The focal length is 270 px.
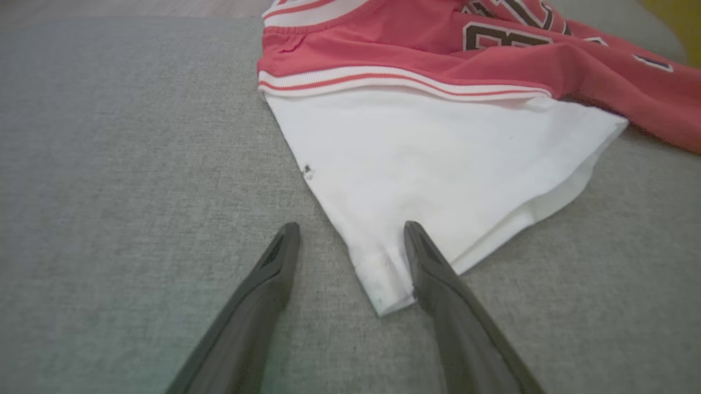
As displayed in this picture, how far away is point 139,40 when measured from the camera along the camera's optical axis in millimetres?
177

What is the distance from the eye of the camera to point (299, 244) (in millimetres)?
96

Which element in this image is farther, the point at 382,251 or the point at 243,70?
the point at 243,70

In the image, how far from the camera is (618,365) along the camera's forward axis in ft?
0.273

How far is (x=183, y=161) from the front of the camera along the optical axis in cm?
11.4

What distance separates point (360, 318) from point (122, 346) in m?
0.071

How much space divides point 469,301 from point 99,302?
0.111 m

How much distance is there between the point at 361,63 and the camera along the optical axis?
0.155 m

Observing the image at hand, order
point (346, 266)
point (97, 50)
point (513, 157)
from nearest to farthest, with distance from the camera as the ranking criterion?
point (346, 266) < point (513, 157) < point (97, 50)

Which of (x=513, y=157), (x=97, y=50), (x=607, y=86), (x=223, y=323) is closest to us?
(x=223, y=323)

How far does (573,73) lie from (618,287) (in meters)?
0.118

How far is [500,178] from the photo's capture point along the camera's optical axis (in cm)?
11.4

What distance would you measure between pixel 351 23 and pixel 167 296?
0.181 meters

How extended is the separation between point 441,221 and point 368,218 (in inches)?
1.12

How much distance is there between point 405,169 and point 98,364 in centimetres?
12.3

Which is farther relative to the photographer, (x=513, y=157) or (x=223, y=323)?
(x=513, y=157)

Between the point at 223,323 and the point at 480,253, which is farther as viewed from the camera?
the point at 480,253

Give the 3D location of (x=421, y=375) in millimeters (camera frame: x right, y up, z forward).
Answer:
(21, -49, 78)

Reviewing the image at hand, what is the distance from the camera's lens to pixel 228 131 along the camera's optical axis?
126mm

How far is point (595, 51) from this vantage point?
14.9cm

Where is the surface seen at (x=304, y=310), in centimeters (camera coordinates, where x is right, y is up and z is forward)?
(-1.4, -3.3, 8.5)

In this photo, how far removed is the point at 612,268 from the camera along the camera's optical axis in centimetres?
10.2

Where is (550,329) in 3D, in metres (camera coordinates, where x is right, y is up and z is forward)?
(0.068, -0.041, 0.088)
